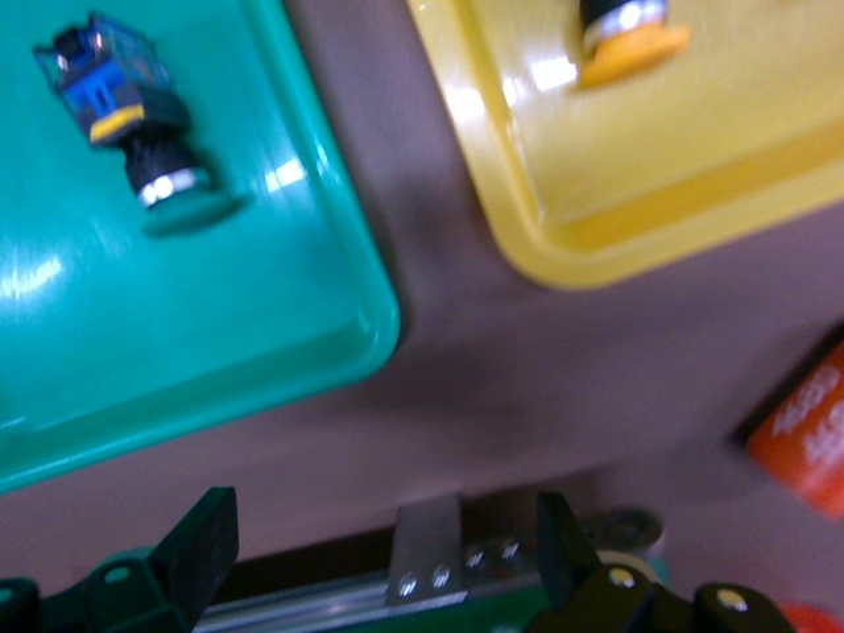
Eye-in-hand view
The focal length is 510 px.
[request] If a marble started at the green tray at 145,336 and rolled straight toward the left edge of the photo, would it cross the photo's centre line?
[reply] No.
[request] Which way, left or right, should a helper shove the orange cylinder at 798,445, as seen by the camera, so the gap between it and the gripper grows?
[reply] Right.
